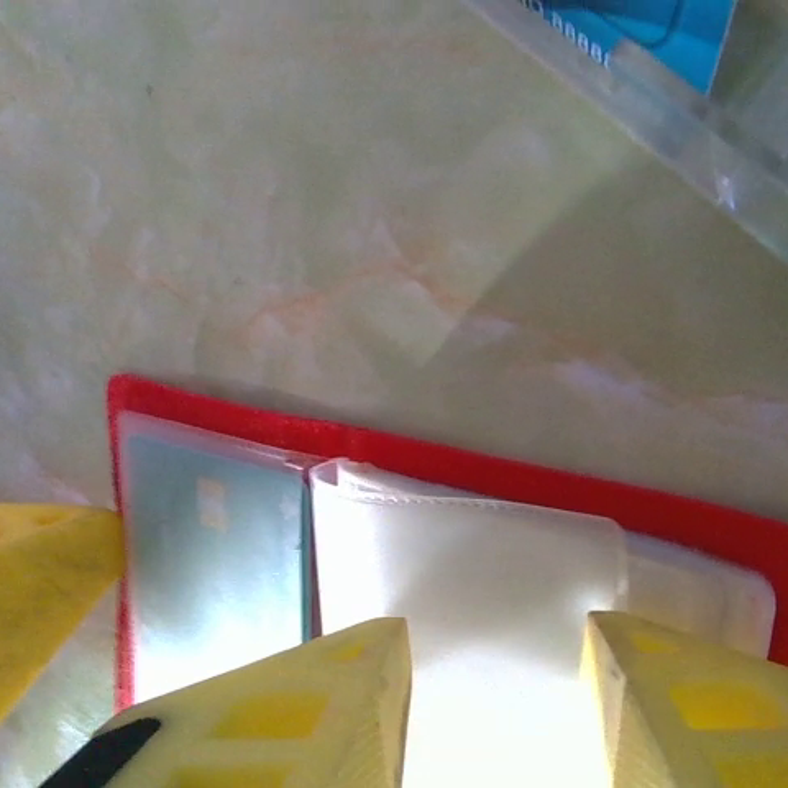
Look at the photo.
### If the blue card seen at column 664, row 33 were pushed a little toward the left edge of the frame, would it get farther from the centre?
no

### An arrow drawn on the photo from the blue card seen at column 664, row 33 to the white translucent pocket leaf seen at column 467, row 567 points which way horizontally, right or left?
left

